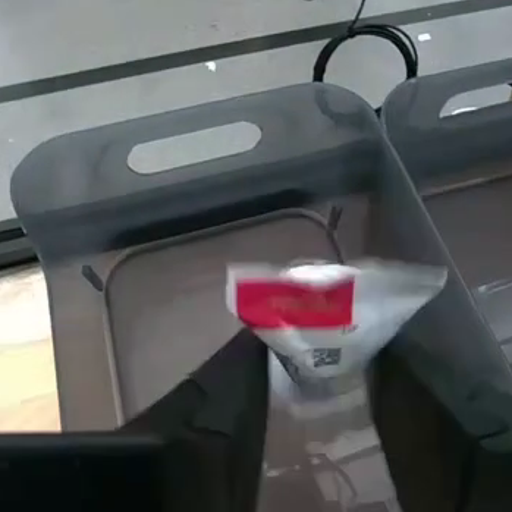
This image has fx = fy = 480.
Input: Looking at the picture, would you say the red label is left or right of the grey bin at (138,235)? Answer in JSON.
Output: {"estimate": "right"}
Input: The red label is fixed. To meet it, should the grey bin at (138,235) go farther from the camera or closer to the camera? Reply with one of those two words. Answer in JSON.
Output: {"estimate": "closer"}
